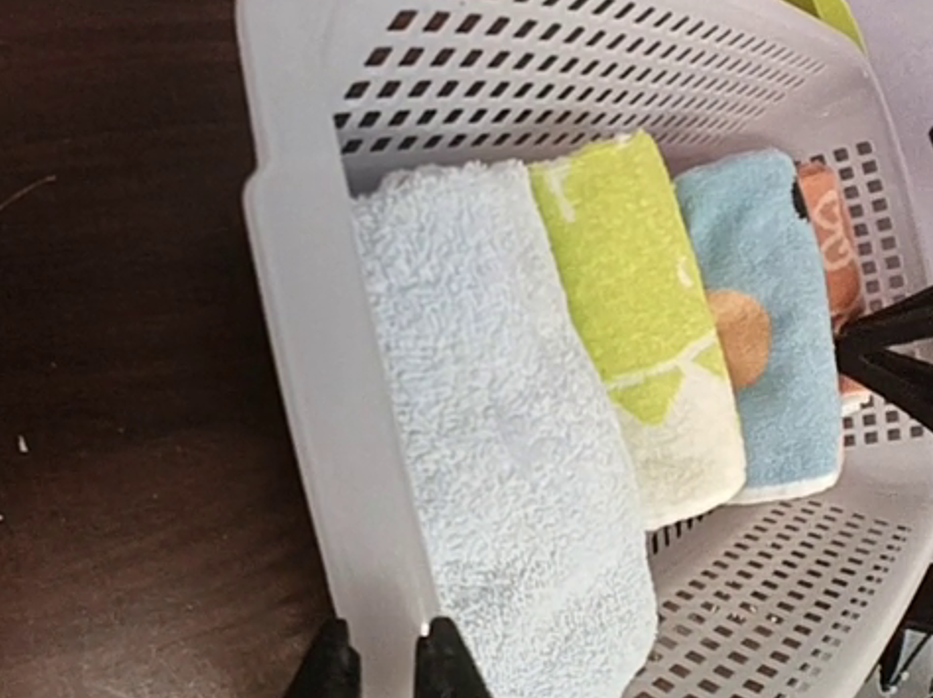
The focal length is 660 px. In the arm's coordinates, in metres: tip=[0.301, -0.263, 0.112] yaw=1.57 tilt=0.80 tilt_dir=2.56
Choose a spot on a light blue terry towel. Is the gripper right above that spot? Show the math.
Light blue terry towel: at (752, 236)
Where the gripper would land: (385, 647)
Gap right in the picture: about 0.175 m
Gap up in the picture: about 0.105 m
Picture right, in the arm's axes = (cos(yaw), sin(yaw)) = (cos(1.57), sin(1.57)) = (0.001, 1.000)
Picture up, in the arm's axes = (-sin(yaw), cos(yaw)) = (-1.000, 0.001)
Move = gap right * picture right + gap up * picture up = 0.175 * (0.001, 1.000) + 0.105 * (-1.000, 0.001) = (-0.105, 0.175) m
New position = tip + move = (0.301, -0.263) + (-0.105, 0.175) = (0.196, -0.088) m
Length of the move = sqrt((-0.105)^2 + 0.175^2) = 0.204 m
Lined up (within 0.02 m)? 0.204 >= 0.02, so no
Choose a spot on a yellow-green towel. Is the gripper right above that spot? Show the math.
Yellow-green towel: at (626, 264)
Where the gripper would land: (385, 647)
Gap right in the picture: about 0.107 m
Gap up in the picture: about 0.086 m
Picture right, in the arm's axes = (cos(yaw), sin(yaw)) = (cos(1.57), sin(1.57)) = (0.001, 1.000)
Picture up, in the arm's axes = (-sin(yaw), cos(yaw)) = (-1.000, 0.001)
Move = gap right * picture right + gap up * picture up = 0.107 * (0.001, 1.000) + 0.086 * (-1.000, 0.001) = (-0.086, 0.107) m
New position = tip + move = (0.301, -0.263) + (-0.086, 0.107) = (0.215, -0.156) m
Length of the move = sqrt((-0.086)^2 + 0.107^2) = 0.137 m
Lined up (within 0.02 m)? 0.137 >= 0.02, so no
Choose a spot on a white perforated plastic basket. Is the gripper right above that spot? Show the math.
White perforated plastic basket: at (426, 24)
Where the gripper would land: (385, 647)
Gap right in the picture: about 0.023 m
Gap up in the picture: about 0.130 m
Picture right, in the arm's axes = (cos(yaw), sin(yaw)) = (cos(1.57), sin(1.57)) = (0.001, 1.000)
Picture up, in the arm's axes = (-sin(yaw), cos(yaw)) = (-1.000, 0.001)
Move = gap right * picture right + gap up * picture up = 0.023 * (0.001, 1.000) + 0.130 * (-1.000, 0.001) = (-0.130, 0.023) m
New position = tip + move = (0.301, -0.263) + (-0.130, 0.023) = (0.171, -0.240) m
Length of the move = sqrt((-0.130)^2 + 0.023^2) = 0.132 m
Lined up (within 0.02 m)? 0.132 >= 0.02, so no
